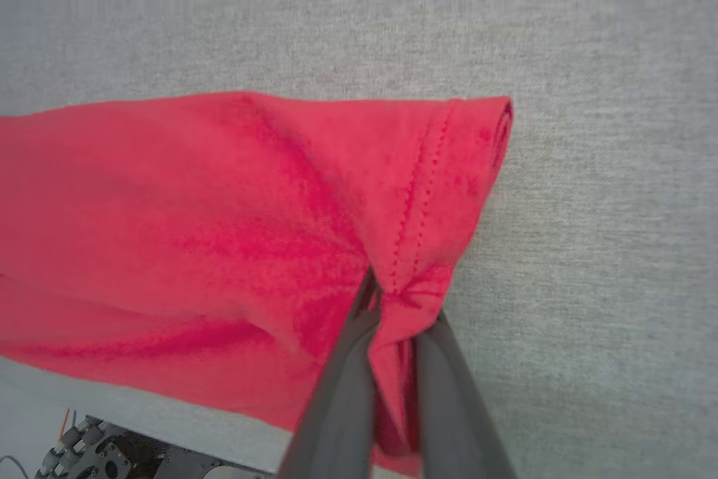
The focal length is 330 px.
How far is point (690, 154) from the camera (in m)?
0.098
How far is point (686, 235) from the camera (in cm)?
9.9
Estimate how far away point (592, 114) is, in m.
0.105
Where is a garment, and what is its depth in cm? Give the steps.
Pixel: (191, 199)
Opposite edges: (229, 409), (235, 92)
Size in pixels = sqrt((235 - 229)^2 + (409 - 92)^2) = 317 px
Physical size ≈ 13.3 cm
Depth = focal length * physical size / size in pixels = 330 * 13.3 / 317 = 13.8 cm
